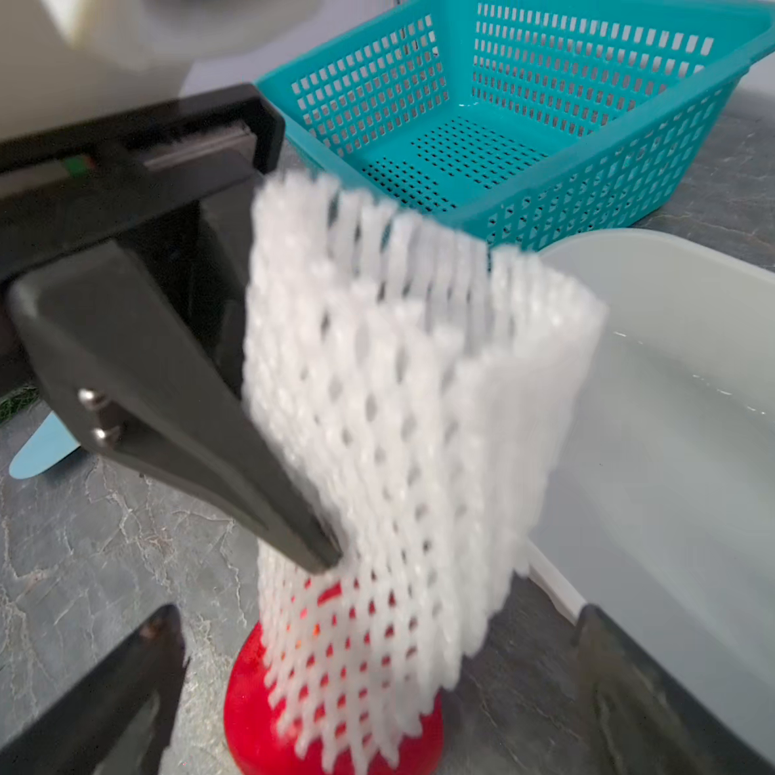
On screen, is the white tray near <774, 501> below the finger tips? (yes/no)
No
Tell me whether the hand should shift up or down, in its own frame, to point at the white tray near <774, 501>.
Down
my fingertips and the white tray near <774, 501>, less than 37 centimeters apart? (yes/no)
Yes
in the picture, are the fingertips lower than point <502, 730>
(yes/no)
No
